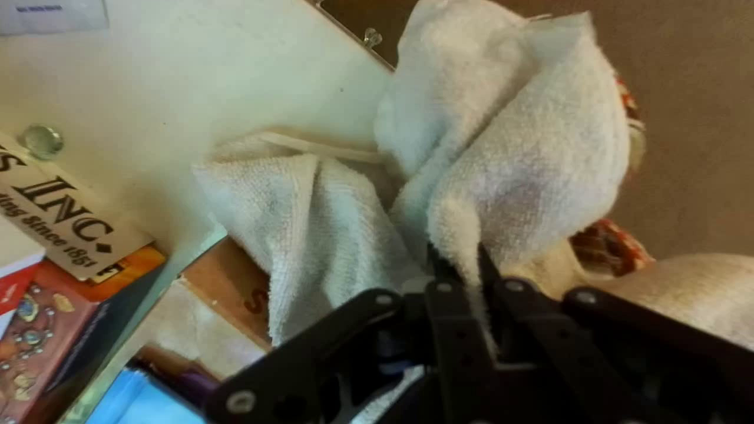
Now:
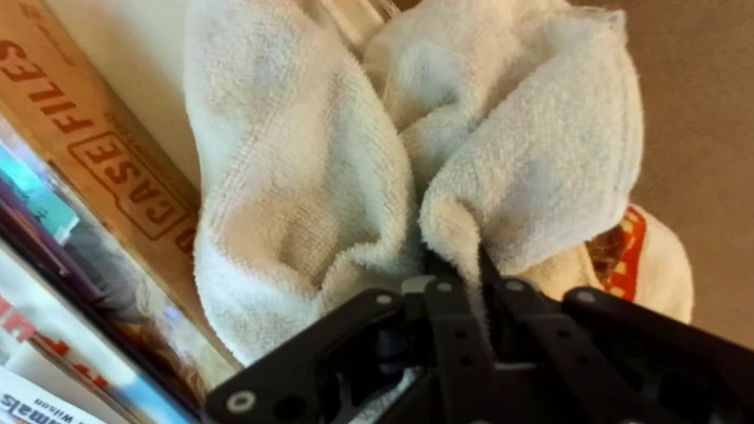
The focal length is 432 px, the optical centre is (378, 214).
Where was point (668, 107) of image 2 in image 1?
[669, 108]
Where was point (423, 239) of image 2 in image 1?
moved
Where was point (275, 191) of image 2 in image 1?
hidden
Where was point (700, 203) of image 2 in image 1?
[720, 191]
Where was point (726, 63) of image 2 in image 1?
[714, 59]
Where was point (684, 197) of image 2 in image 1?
[703, 188]
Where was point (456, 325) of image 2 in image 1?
on the gripper
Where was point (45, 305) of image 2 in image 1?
out of view
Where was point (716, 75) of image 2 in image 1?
[707, 70]
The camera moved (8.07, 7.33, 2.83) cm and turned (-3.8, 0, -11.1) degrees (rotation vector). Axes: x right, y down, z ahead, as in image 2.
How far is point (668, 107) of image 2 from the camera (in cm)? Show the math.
Same point in image 1: (669, 108)
Lens distortion: small
Without the rotation = (669, 108) rotated by (3.8, 0, 11.1) degrees = (691, 137)
Disparity in y = 137 - 107 = 30 px
Pixels from centre = 137 - 214 = -77 px
Depth = (focal length * move down - pixels from centre * move ahead) / disparity = (432 * 7.33 - (-77) * 2.83) / 30 = (3166.56 - (-217.91)) / 30 = 3384.47 / 30 = 112.8 cm
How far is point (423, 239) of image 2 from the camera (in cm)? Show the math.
Same point in image 1: it moved, so can't triangulate
Depth by eye: about 14.7 cm
